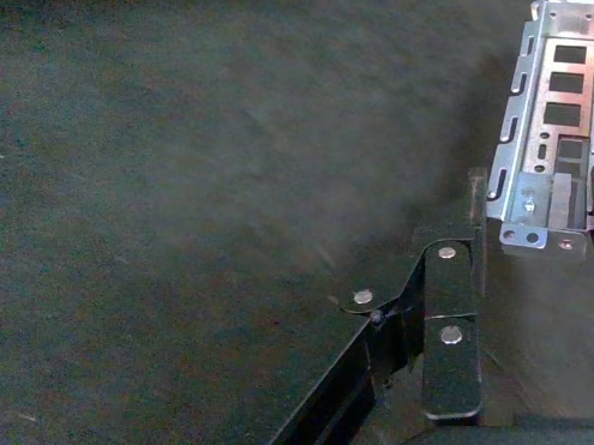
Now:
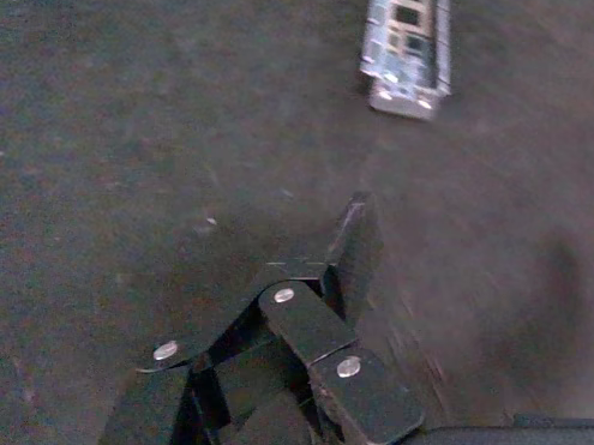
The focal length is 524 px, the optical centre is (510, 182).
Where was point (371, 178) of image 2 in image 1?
hidden
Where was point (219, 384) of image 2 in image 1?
on the gripper
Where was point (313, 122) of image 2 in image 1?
[397, 181]
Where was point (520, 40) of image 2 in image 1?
hidden
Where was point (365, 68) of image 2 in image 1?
moved
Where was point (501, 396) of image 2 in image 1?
out of view
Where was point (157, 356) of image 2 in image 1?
on the gripper
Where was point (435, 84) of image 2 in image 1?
moved
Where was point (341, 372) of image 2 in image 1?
on the gripper
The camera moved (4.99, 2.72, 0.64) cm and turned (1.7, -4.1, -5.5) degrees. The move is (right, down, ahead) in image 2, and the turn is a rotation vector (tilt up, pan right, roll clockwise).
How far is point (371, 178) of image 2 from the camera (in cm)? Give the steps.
In image 1: hidden, so can't triangulate
Estimated depth ≈ 21.4 cm
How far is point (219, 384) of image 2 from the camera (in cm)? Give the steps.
In image 1: it moves with the camera, so can't triangulate
Estimated depth ≈ 9.6 cm
